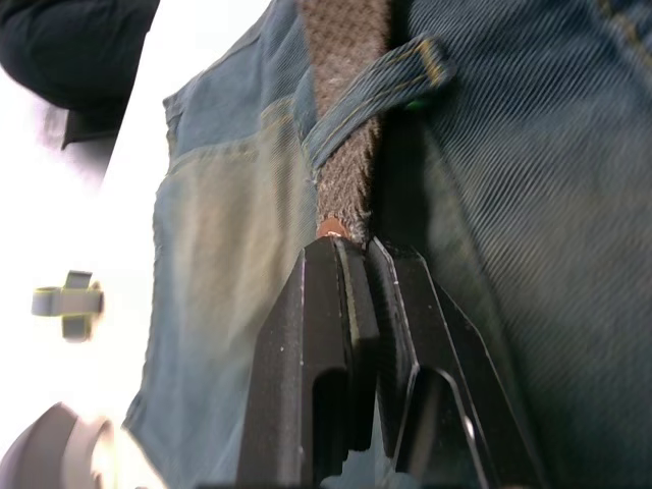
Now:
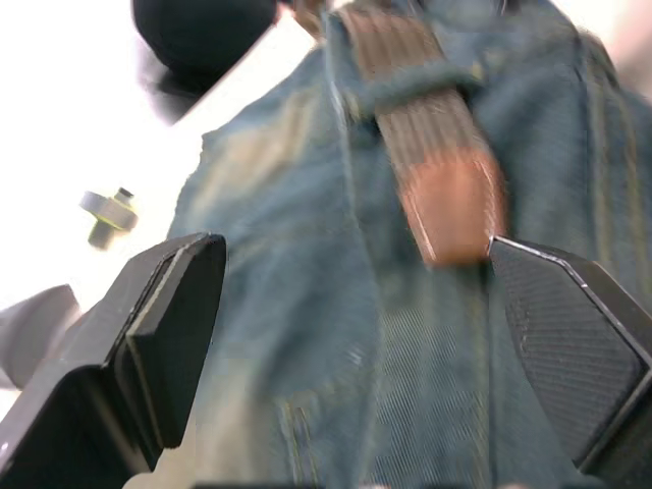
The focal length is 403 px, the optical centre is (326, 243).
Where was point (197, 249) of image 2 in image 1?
on the gripper
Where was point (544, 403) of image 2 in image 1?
on the gripper
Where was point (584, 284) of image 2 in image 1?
on the gripper
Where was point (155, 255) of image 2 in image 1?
on the gripper
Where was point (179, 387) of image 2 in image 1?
on the gripper
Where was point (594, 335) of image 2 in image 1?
on the gripper
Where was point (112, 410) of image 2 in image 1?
on the gripper
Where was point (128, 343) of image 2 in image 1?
on the gripper
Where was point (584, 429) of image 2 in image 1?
on the gripper
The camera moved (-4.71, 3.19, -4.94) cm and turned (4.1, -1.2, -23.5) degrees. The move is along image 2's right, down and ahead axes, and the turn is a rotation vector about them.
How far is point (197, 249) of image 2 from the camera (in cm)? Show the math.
Match in image 1: it moves with the camera, so can't triangulate
Depth by eye: about 8.3 cm
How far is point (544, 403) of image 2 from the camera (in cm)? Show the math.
Match in image 1: it moves with the camera, so can't triangulate
Depth by eye: about 8.2 cm
